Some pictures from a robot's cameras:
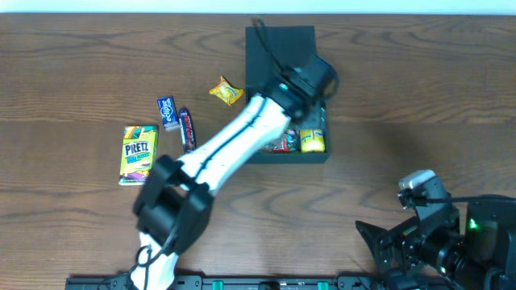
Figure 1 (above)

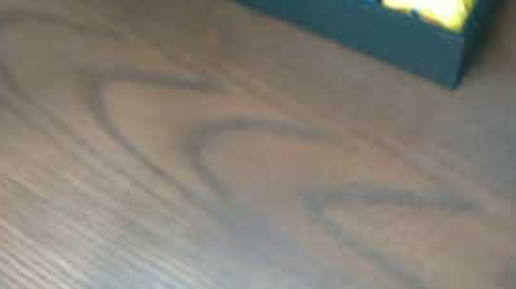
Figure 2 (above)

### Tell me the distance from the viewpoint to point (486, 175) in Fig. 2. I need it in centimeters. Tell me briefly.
Point (486, 175) in Fig. 2 is at a depth of 39.2cm.

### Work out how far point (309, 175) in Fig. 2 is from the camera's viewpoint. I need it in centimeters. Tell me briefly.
From where the picture was taken, point (309, 175) in Fig. 2 is about 41.8cm away.

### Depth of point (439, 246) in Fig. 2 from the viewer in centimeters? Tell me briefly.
Point (439, 246) in Fig. 2 lies at roughly 38.6cm from the camera.

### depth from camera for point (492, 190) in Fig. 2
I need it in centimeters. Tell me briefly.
The estimated depth of point (492, 190) in Fig. 2 from the camera is 38.9cm.

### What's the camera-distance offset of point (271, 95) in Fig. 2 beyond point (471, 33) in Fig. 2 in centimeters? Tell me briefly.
Point (271, 95) in Fig. 2 sits deeper in the scene than point (471, 33) in Fig. 2, by 7.2cm.

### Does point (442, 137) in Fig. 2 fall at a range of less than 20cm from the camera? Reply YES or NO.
NO

